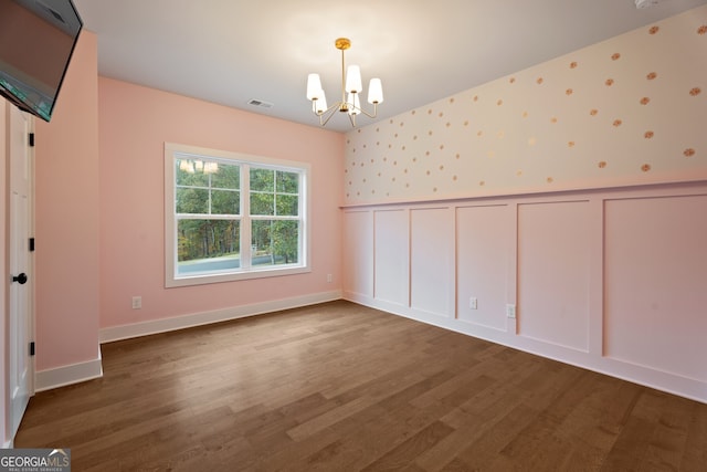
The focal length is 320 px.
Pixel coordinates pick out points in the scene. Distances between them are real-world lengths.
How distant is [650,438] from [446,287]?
209 cm

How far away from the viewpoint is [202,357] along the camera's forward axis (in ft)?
9.39

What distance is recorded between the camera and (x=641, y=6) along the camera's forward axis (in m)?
2.00

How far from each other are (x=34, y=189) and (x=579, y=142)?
13.9 ft

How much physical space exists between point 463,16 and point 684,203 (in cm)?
206

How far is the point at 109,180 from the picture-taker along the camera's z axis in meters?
3.26

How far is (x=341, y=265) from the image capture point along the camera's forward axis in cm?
523

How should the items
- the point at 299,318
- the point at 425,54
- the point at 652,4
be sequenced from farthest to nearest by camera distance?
the point at 299,318, the point at 425,54, the point at 652,4

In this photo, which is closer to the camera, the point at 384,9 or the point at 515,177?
the point at 384,9

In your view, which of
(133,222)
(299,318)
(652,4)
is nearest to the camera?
(652,4)

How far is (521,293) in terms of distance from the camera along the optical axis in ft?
10.2

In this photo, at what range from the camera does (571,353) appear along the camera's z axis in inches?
109

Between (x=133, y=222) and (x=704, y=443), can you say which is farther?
(x=133, y=222)

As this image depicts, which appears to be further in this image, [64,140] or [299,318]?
[299,318]

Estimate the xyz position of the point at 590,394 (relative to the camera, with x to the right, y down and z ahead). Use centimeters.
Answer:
(169, 112, 227)

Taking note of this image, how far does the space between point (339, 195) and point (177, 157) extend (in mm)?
2346

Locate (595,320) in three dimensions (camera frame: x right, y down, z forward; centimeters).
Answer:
(201, 70, 264)

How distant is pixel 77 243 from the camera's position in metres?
2.42

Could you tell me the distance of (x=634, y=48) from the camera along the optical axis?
96.2 inches

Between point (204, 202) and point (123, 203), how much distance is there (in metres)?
0.83

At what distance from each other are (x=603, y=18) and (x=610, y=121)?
2.46 ft

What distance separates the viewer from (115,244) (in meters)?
3.30

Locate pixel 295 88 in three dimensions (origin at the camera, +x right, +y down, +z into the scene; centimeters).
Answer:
(-63, -160, 346)
